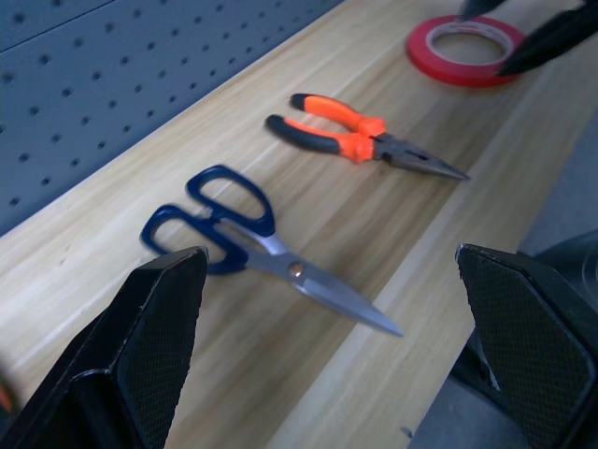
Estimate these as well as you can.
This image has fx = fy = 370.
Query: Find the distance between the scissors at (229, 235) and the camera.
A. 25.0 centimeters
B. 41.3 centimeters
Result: A.
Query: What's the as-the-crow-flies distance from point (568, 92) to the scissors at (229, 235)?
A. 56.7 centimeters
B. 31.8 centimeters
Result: B.
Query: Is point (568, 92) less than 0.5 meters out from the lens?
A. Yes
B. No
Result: A.
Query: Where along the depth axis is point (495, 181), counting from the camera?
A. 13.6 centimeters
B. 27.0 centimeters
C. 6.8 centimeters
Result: B.
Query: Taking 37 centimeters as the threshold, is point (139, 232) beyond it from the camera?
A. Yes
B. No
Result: B.
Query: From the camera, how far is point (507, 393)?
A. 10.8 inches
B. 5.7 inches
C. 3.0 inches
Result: C.
